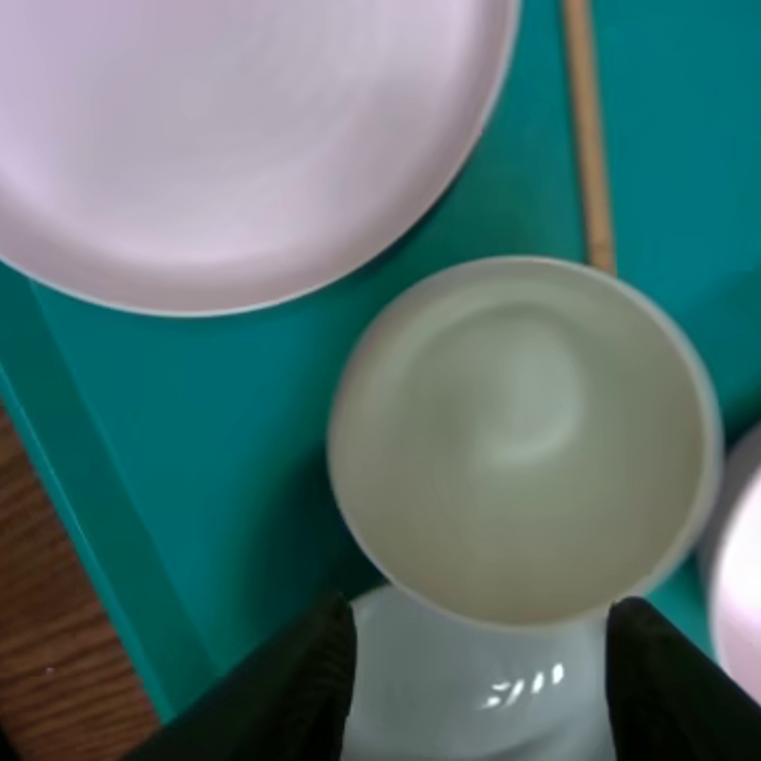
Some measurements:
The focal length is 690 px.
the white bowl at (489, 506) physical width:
7.7 centimeters
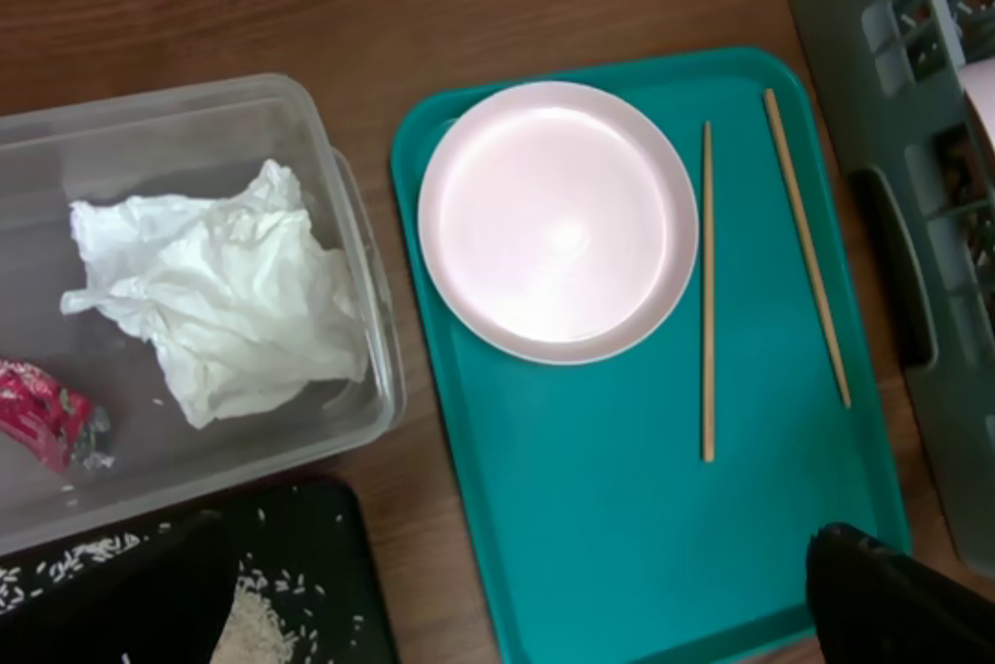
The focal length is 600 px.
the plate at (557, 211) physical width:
18.8 centimeters
